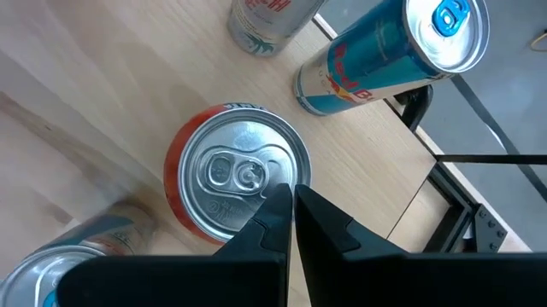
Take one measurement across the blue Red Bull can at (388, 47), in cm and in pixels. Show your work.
Physical size ≈ 13.3 cm
Opposite edges: (294, 78), (487, 16)
Size in the image = sqrt((487 - 294)^2 + (78 - 16)^2) = 203 px
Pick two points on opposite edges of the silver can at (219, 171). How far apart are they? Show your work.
Physical size ≈ 6.4 cm
Opposite edges: (171, 205), (289, 124)
Size in the image = sqrt((289 - 171)^2 + (205 - 124)^2) = 143 px
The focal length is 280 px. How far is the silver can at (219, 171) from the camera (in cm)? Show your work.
Distance = focal length * physical size / size in the image = 280 * 6.4 / 143 = 12.5 cm
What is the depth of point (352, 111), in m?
0.267
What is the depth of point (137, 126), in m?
0.209
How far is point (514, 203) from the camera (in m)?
1.660
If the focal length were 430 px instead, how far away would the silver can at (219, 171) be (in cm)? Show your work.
Distance = focal length * physical size / size in the image = 430 * 6.4 / 143 = 19.2 cm
